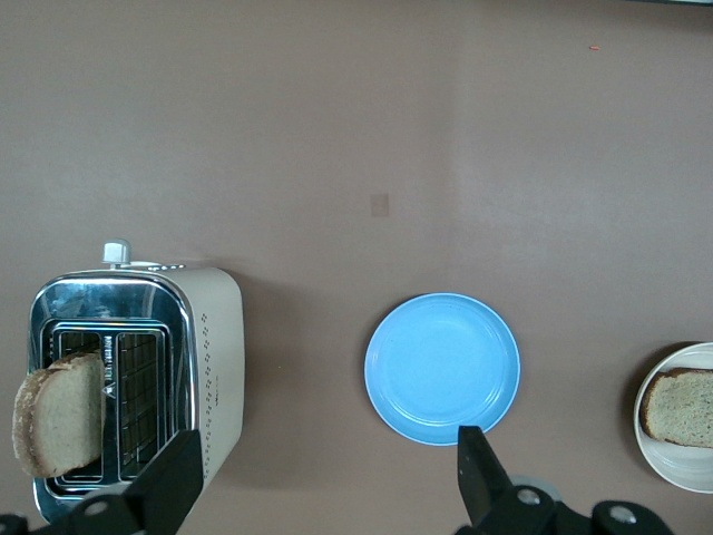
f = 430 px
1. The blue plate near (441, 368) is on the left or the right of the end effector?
right
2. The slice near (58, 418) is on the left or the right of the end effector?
left
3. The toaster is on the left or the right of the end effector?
left
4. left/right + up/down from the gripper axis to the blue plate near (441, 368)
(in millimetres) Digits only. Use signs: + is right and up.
(117, -100)
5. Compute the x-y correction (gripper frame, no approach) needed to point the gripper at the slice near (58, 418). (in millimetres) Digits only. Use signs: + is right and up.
(-251, -82)
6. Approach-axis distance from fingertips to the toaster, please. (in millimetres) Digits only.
225
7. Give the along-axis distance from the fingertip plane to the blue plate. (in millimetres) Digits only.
397
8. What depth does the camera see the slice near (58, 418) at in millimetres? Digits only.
370
